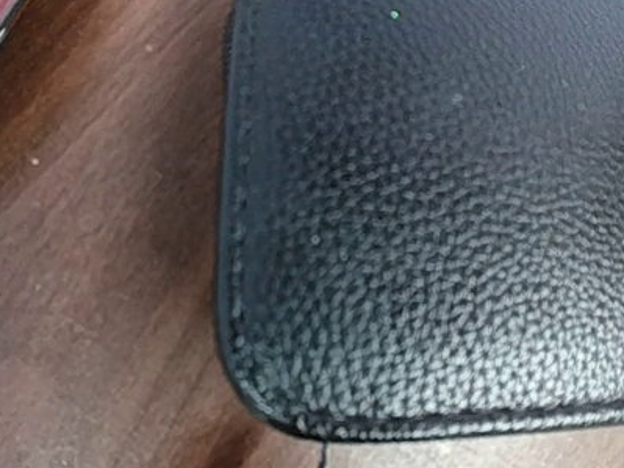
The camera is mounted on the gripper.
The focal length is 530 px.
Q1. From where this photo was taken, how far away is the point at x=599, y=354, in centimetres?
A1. ~7.6cm

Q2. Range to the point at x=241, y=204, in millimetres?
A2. ~78mm

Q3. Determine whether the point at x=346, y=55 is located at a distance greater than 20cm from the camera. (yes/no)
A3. no

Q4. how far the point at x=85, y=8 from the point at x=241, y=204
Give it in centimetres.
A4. ~7.3cm

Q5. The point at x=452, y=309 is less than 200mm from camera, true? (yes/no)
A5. yes

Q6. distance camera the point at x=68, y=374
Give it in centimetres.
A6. ~9.7cm

